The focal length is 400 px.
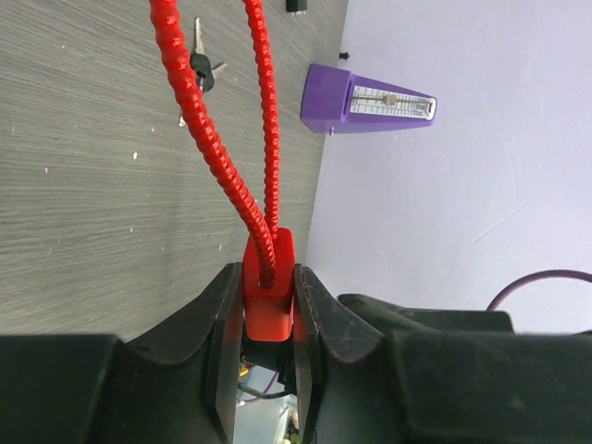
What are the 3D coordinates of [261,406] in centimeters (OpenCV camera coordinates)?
(-6.5, 34.2, 73.4)

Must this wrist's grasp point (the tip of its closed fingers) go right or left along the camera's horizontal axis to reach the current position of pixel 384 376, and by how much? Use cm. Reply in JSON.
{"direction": "right", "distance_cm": 2.2}

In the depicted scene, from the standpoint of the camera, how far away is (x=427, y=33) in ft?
2.50

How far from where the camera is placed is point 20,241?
238 mm

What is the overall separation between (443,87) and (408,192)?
205 mm

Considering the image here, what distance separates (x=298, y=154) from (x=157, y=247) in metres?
0.36

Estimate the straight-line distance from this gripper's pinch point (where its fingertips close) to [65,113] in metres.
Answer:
0.20

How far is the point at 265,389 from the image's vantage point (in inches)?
26.09

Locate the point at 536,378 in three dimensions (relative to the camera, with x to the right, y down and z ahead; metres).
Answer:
(0.019, 0.013, 0.033)

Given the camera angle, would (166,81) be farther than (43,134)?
Yes

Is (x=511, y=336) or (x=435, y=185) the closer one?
(x=511, y=336)

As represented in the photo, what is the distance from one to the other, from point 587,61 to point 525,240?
1.027 feet

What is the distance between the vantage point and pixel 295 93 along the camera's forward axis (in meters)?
0.61

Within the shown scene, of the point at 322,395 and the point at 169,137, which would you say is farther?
the point at 169,137

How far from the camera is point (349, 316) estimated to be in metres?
0.09

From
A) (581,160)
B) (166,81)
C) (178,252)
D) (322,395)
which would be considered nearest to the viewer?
(322,395)

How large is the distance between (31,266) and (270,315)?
0.640 feet

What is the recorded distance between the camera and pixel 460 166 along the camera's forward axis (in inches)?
30.13

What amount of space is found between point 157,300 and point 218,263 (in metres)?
0.11

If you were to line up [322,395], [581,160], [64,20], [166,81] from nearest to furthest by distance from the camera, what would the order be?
[322,395] < [64,20] < [166,81] < [581,160]

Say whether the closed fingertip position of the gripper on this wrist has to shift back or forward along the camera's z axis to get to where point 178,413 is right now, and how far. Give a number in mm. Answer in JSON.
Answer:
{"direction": "back", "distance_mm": 92}

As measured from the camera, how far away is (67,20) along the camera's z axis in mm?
241

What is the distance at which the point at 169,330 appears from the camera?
8.0cm

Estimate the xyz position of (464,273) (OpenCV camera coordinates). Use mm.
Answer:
(321, 98, 781)

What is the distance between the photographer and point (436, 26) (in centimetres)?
75.5

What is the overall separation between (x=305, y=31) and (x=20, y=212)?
1.637 feet

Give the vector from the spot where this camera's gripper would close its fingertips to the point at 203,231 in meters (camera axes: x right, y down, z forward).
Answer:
(-0.091, -0.008, 0.290)
